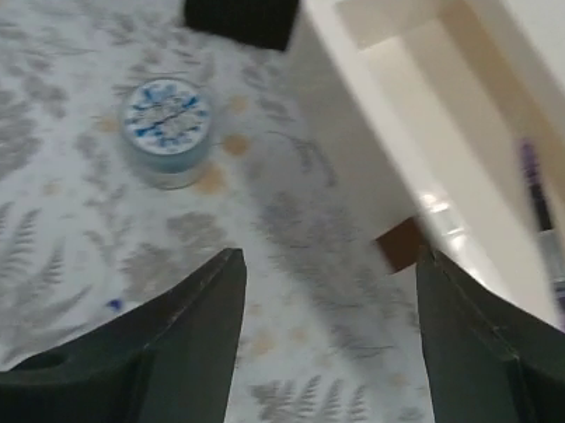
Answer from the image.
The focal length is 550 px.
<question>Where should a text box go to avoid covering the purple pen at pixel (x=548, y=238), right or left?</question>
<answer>left</answer>
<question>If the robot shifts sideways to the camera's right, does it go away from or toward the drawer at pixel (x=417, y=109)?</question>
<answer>toward</answer>
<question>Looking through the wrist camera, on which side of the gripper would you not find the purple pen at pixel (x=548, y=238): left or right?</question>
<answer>left</answer>
